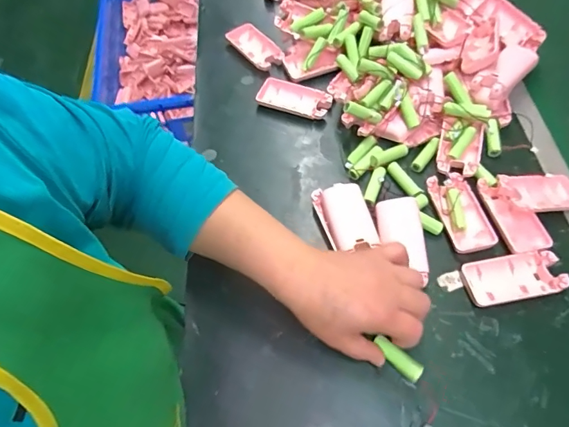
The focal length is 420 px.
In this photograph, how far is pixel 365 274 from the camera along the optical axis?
0.35 meters

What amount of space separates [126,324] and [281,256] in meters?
0.14

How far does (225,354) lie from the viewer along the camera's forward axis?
0.40m

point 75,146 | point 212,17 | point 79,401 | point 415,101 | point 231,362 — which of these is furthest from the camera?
point 212,17

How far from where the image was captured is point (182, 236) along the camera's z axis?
1.277 feet

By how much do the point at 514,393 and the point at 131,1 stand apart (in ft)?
5.24

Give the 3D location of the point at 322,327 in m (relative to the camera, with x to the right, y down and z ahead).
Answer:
(0.032, 0.095, 0.344)

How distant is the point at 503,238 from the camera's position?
0.43m

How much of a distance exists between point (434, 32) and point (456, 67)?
0.05 m

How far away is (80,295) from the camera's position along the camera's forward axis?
224mm

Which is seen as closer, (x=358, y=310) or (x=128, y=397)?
(x=128, y=397)

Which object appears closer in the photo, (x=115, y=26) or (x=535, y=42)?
(x=535, y=42)

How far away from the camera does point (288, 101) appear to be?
58.2 centimetres

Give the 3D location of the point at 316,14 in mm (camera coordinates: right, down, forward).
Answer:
(45, -274, 594)

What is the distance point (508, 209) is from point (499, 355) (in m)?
0.16

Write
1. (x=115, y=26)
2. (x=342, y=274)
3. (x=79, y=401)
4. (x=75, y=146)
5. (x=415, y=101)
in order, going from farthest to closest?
(x=115, y=26) → (x=415, y=101) → (x=342, y=274) → (x=75, y=146) → (x=79, y=401)

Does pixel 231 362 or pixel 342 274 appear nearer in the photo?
pixel 342 274

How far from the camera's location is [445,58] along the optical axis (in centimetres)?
53.2

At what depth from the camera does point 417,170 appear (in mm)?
493

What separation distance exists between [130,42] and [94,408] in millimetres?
1423

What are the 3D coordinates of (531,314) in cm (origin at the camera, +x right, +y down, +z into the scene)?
(23.9, 9.8, 39.9)

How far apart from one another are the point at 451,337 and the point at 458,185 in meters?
0.17

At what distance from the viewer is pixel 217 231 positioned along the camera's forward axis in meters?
0.38
